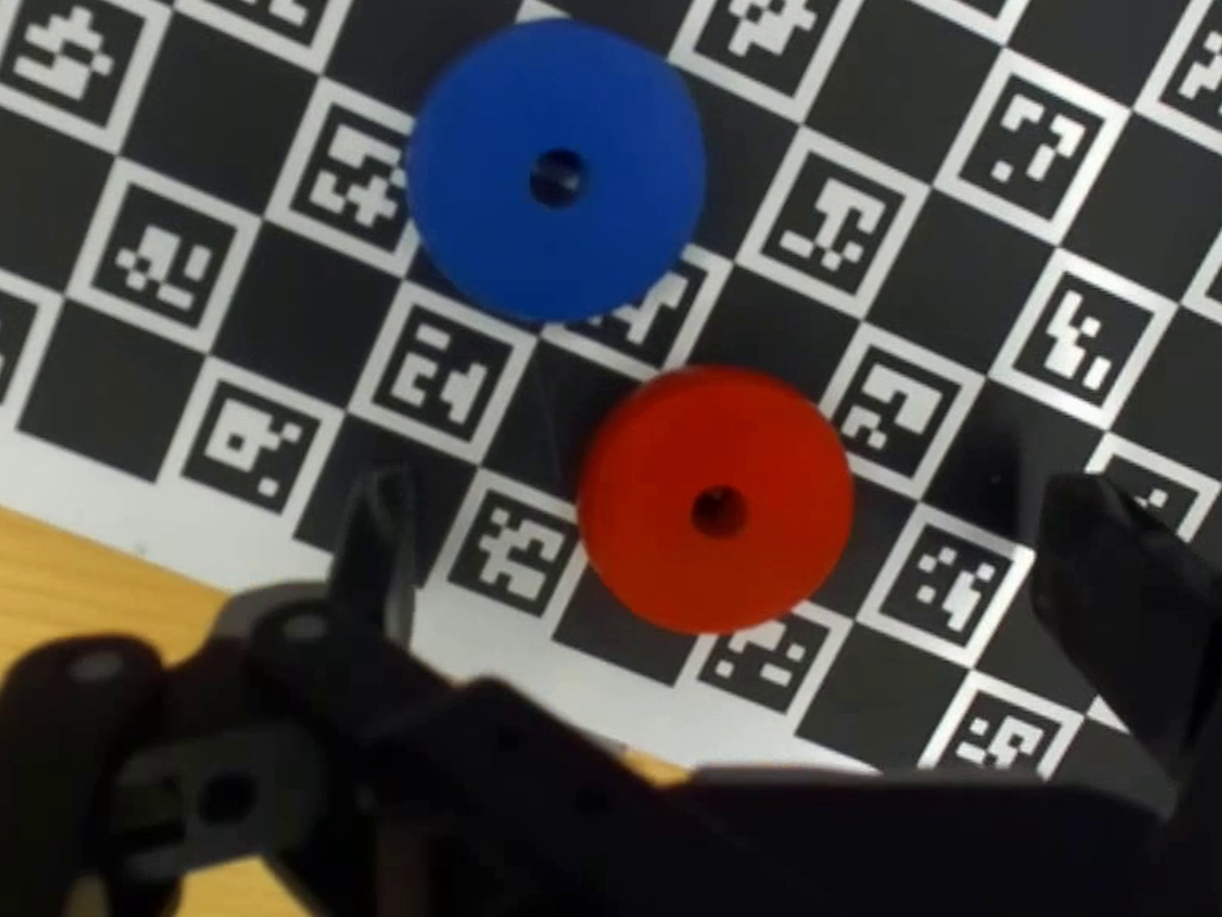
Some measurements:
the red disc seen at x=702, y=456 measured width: 3.6 cm.
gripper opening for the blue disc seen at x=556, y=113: 3.7 cm.
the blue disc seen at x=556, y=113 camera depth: 14.3 cm.
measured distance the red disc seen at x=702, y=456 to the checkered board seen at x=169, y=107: 8.3 cm.
